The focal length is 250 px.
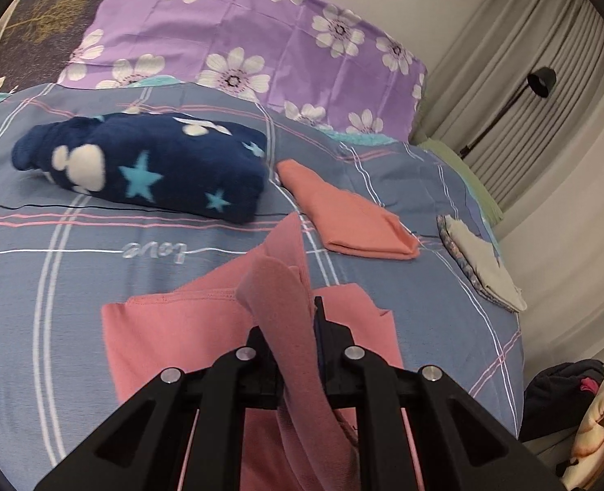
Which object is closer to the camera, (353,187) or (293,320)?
(293,320)

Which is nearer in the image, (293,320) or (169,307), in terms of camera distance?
(293,320)

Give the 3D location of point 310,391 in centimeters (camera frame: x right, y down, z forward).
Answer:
(0.3, 4.8, 7.3)

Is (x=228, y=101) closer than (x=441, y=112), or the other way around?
(x=228, y=101)

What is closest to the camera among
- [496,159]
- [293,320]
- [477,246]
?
[293,320]

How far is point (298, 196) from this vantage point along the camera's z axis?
1.277ft

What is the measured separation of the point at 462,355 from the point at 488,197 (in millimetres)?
863

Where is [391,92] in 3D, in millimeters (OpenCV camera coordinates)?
(402, -688, 936)

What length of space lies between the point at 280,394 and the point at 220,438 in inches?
1.14

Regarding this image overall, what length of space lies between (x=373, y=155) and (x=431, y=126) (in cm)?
85.7

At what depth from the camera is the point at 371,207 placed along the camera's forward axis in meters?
0.46

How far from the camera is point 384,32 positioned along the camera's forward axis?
0.78 m

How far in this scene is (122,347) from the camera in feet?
0.46

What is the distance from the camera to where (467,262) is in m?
0.49

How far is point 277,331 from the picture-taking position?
89 mm

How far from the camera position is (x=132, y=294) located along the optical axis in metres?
0.18

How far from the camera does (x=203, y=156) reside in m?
0.24

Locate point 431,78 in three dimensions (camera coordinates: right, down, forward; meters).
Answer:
(0.798, -1.025, 1.146)

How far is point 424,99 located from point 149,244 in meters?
1.48

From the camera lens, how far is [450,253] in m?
0.55

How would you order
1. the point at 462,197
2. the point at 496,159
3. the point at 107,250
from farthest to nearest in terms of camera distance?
the point at 496,159 → the point at 462,197 → the point at 107,250

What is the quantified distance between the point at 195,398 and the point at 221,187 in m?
0.22

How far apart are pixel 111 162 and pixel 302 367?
27.1cm
